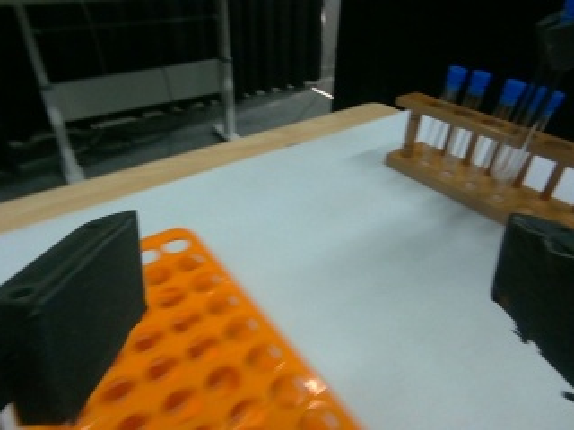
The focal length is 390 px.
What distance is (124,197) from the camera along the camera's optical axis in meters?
0.411

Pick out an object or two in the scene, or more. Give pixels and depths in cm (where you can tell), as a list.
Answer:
- wooden rack (531,171)
- orange plastic tube rack (208,359): 20.3 cm

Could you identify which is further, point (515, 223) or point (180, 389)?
point (180, 389)

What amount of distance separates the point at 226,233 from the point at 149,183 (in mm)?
167

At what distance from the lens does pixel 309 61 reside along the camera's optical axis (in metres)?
2.649

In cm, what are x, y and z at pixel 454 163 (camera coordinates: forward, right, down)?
(46.1, 19.8, -6.0)

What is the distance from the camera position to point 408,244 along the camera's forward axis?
1.177 feet

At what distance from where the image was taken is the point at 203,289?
0.248 metres

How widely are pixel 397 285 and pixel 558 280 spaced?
0.821 ft

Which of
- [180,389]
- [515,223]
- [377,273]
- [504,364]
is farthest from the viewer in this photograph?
[377,273]

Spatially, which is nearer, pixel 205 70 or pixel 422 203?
pixel 422 203

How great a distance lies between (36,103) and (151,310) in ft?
6.808

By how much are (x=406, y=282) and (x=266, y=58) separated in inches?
92.99

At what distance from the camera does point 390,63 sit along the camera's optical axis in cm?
129.2

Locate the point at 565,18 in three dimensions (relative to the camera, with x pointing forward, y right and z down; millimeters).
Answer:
(214, 153, -108)

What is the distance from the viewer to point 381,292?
12.16 inches

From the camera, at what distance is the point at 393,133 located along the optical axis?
56.8cm

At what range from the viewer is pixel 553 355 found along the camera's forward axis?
0.075 metres
